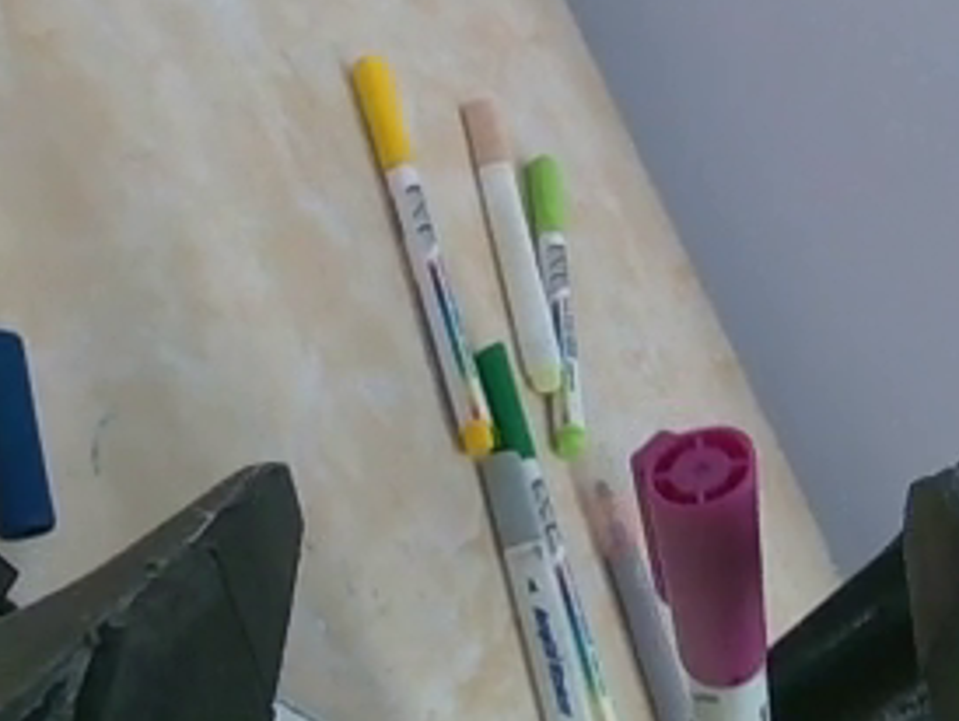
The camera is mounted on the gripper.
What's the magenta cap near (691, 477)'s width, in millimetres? 11
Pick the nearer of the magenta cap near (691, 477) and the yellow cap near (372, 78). magenta cap
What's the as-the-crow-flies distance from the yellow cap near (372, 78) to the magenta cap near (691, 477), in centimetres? 34.8
